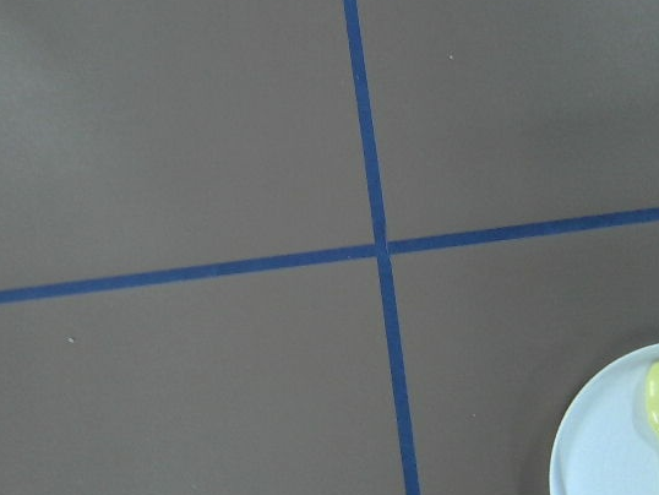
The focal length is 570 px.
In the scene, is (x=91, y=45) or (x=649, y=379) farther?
(x=91, y=45)

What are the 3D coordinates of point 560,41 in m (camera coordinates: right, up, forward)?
(0.170, 0.152, 0.421)

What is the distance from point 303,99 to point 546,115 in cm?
17.7

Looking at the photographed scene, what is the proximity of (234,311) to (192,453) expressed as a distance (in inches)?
4.01

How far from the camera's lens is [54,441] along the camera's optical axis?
0.39 metres

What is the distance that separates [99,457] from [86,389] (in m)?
0.05

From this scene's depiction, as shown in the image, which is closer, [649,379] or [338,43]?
[649,379]

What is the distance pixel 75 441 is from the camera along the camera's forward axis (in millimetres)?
392

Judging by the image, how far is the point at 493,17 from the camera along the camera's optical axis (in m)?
0.42

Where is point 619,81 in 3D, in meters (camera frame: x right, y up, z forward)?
(0.212, 0.121, 0.418)

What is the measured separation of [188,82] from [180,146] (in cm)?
4.7

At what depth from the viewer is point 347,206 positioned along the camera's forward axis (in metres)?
0.41

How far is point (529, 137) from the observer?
413mm

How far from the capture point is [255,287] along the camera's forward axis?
402 mm

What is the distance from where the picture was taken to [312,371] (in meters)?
0.40

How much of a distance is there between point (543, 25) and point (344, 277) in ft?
0.78

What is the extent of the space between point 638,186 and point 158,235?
0.34 m

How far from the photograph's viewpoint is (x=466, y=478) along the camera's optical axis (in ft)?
1.28

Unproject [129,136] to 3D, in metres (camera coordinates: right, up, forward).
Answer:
(-0.144, 0.080, 0.412)

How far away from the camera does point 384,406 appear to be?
1.293 ft

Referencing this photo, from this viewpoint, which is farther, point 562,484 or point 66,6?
point 66,6
